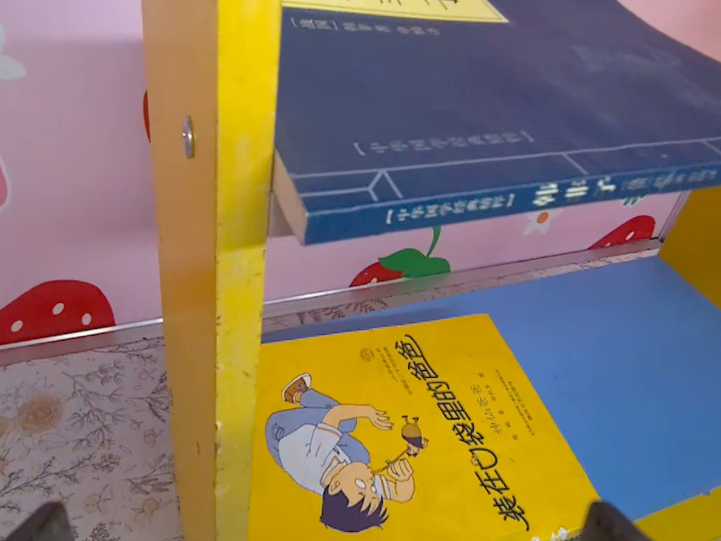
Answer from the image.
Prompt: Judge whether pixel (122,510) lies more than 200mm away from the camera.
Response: yes

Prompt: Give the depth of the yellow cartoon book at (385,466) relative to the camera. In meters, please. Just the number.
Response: 0.339

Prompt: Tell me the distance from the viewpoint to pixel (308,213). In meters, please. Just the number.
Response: 0.105

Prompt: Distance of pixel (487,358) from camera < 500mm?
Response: yes

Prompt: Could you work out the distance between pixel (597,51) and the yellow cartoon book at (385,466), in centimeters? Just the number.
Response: 23.7

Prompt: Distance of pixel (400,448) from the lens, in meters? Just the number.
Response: 0.348

